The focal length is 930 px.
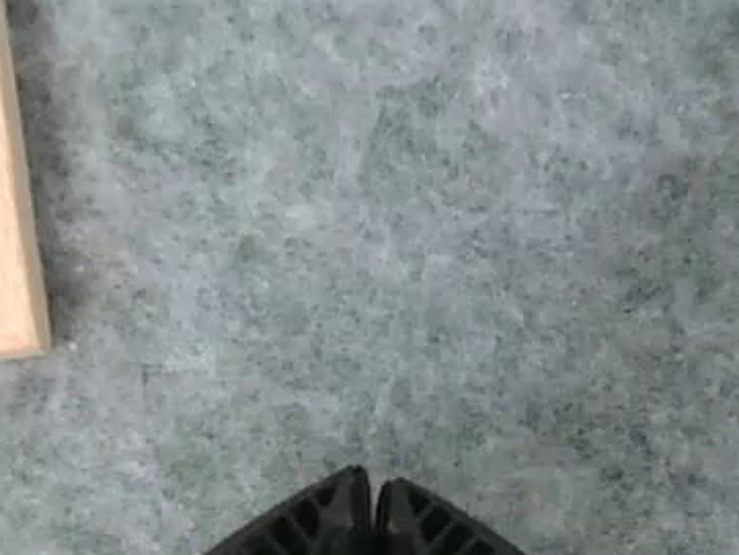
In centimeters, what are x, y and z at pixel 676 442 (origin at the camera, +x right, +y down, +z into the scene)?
(4.8, 2.6, 14.3)

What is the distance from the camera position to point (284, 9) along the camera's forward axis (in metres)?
0.144

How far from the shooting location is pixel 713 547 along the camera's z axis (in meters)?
0.141

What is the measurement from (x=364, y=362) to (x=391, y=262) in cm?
1.6

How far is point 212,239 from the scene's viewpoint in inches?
5.45

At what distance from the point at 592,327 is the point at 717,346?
21 millimetres

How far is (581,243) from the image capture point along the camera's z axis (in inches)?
5.70

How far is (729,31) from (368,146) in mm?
62

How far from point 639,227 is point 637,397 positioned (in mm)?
27

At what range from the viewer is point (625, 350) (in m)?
0.144

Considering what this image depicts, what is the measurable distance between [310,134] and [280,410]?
4.1 cm

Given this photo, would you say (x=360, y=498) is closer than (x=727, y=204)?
Yes

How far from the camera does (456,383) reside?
140 millimetres

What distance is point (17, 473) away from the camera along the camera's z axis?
0.131m

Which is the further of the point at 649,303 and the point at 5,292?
the point at 649,303

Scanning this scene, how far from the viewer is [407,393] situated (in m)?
0.139

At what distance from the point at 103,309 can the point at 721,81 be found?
0.336 ft

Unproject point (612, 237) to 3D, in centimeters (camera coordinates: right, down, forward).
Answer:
(3.8, -0.6, 14.6)

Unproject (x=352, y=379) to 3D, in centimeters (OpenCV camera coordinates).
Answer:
(-0.3, 1.5, 13.8)

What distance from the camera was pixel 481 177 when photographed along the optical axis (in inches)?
5.67
